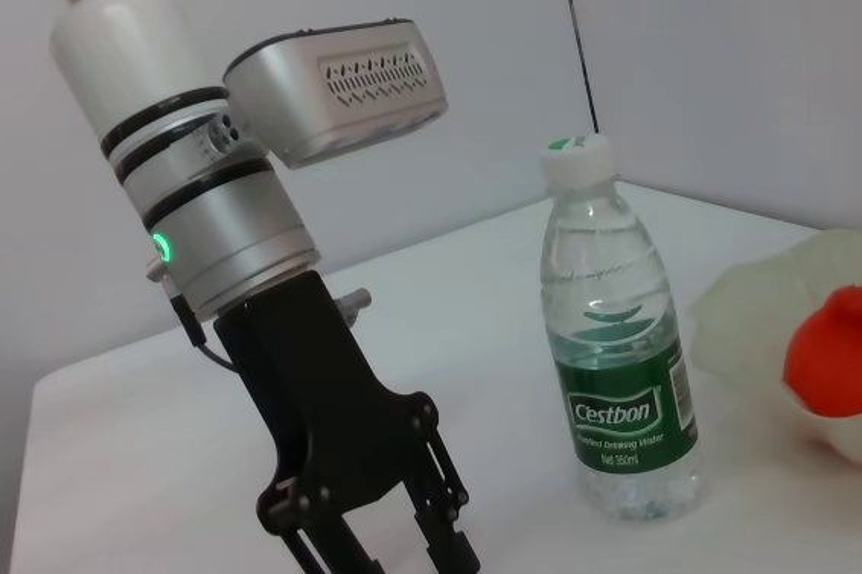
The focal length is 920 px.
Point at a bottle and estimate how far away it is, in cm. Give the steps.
Position in the image: (617, 332)
Endpoints: (568, 141), (658, 518)
Size in the image = √((658 − 568)² + (518 − 141)²) = 388 px
Real size ≈ 17.8 cm
Depth = focal length × real size ÷ size in the image = 920 × 17.8 ÷ 388 = 42.2 cm
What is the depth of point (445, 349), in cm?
68.0
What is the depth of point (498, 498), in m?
0.48
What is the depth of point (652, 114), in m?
0.93
